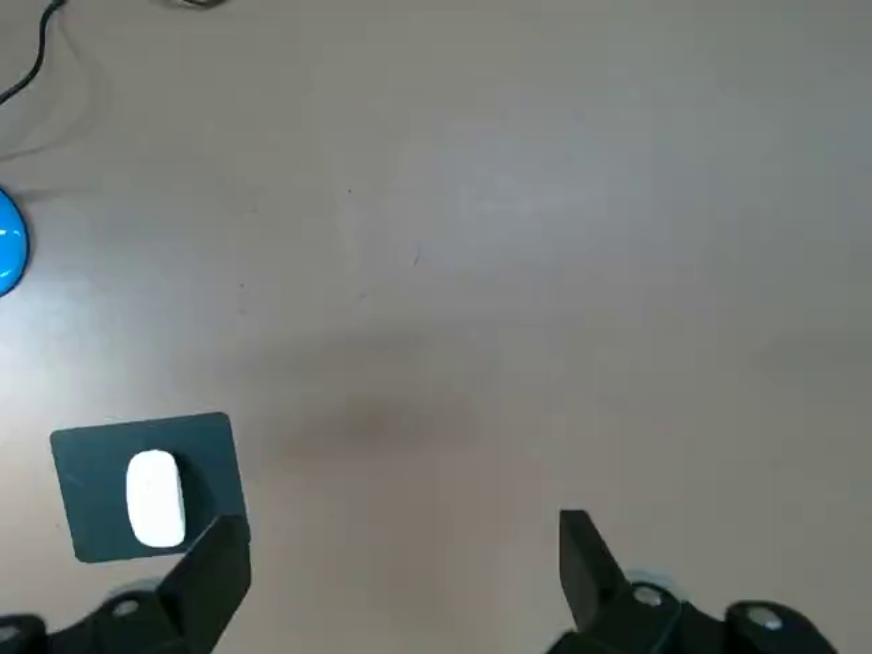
**Question:** What does the mouse at pixel (x=154, y=499) measure across, in millimetres?
**Answer:** Around 59 millimeters

**Question:** Roughly how long would you say the mouse at pixel (x=154, y=499) is, in millimetres?
**Answer:** Around 110 millimeters

**Question:** What depth would a depth sensor at the camera report for the mouse at pixel (x=154, y=499), in millimetres?
**Answer:** Around 577 millimeters

